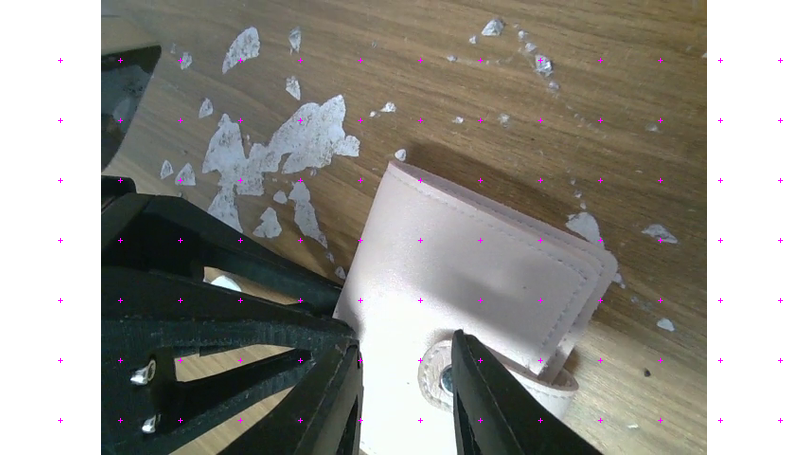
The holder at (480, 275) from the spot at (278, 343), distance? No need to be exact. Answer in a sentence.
The distance separating the holder at (480, 275) and the spot at (278, 343) is roughly 3 inches.
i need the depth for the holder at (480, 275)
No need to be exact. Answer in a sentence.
From where the picture was taken, the holder at (480, 275) is about 4 inches away.
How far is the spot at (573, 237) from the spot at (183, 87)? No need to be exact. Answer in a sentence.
In the real scene, the spot at (573, 237) and the spot at (183, 87) are separated by 8 inches, point to point.
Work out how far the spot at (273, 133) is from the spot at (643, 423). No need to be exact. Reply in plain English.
Straight-line distance, the spot at (273, 133) to the spot at (643, 423): 7 inches.
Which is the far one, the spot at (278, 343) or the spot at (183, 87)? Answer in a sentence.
Looking at the spot at (278, 343) and the spot at (183, 87), the one further back is the spot at (183, 87).
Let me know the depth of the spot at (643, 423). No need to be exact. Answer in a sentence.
From where the picture was taken, the spot at (643, 423) is about 4 inches away.
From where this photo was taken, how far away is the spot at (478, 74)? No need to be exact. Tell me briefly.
The spot at (478, 74) sits 5 inches from the camera.
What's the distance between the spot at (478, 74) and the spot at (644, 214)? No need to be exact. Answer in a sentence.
In the real scene, the spot at (478, 74) and the spot at (644, 214) are separated by 3 inches, point to point.
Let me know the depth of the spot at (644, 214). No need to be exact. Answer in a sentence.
The camera is separated from the spot at (644, 214) by 4 inches.
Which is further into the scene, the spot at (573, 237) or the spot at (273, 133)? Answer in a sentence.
Between the spot at (573, 237) and the spot at (273, 133), the object deeper in the scene is the spot at (273, 133).
